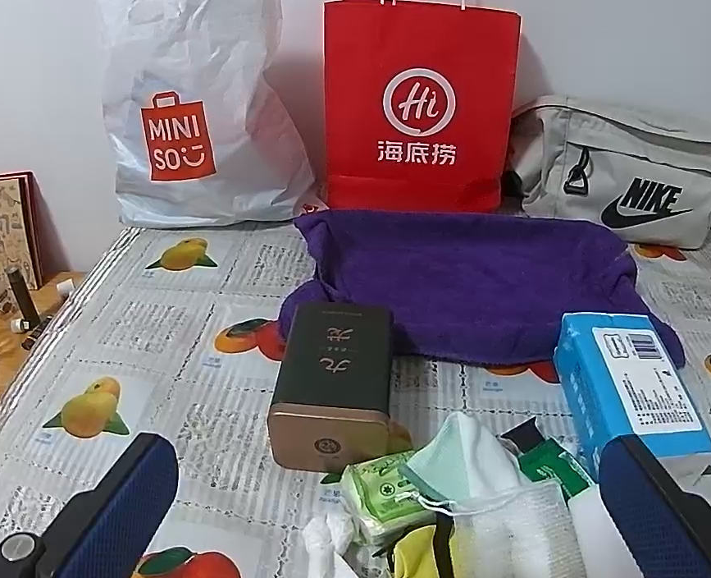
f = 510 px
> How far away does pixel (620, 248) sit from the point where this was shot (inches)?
roughly 22.9 in
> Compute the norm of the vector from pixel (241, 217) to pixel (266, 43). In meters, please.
roughly 0.209 m
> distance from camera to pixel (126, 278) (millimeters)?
roughly 535 mm
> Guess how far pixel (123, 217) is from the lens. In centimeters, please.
roughly 63.1 cm
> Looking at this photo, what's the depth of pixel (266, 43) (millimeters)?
roughly 493 mm
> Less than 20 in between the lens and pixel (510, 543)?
yes
